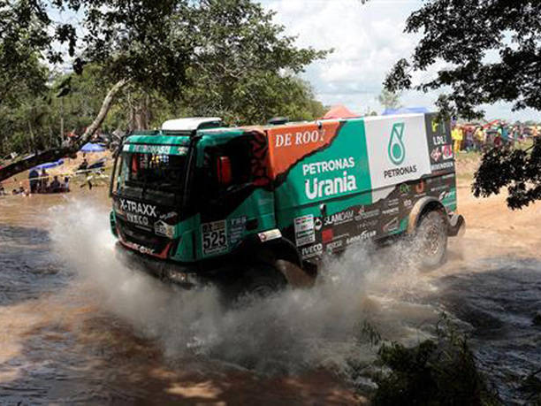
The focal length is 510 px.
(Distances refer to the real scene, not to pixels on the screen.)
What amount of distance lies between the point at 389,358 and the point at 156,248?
434 cm

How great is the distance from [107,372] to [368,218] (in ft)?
15.4

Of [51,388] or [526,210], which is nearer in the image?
[51,388]

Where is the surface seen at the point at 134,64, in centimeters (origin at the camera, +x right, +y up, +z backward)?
(-153, 157, -580)

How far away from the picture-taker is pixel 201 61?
628 inches

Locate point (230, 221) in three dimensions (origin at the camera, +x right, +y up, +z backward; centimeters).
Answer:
(-53, -25, -678)

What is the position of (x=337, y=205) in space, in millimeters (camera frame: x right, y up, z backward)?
(1052, -42, -8068)

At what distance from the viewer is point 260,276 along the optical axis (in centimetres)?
713

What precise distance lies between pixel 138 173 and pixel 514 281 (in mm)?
7165

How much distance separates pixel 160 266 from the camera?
22.7 feet

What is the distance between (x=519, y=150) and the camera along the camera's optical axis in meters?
5.29

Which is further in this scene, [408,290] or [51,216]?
[51,216]

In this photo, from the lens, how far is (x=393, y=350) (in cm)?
328

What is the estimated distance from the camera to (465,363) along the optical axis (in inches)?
121

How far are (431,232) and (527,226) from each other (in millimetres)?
5298

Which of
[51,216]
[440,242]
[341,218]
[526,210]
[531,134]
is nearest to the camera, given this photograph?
[341,218]

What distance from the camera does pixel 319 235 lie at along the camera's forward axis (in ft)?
25.7

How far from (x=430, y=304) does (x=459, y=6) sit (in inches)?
186

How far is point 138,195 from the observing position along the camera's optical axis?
7242 mm

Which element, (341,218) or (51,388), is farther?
(341,218)

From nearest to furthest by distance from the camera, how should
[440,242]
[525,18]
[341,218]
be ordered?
[525,18] < [341,218] < [440,242]

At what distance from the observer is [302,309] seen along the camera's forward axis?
7.68 meters

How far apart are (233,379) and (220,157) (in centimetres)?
275
